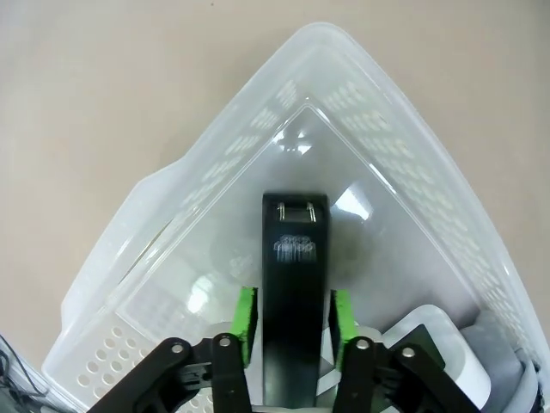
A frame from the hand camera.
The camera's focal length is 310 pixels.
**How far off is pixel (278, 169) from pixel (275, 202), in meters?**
That's roughly 0.040 meters.

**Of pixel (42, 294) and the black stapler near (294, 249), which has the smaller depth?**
Should be the black stapler near (294, 249).

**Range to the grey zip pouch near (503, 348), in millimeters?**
139 millimeters.

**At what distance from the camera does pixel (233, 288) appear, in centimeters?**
It's 18.4 centimeters away.

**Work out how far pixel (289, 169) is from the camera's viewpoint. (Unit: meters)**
That's 0.162 meters.

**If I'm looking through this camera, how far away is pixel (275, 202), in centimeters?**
Somewhere near 12.7 centimeters.

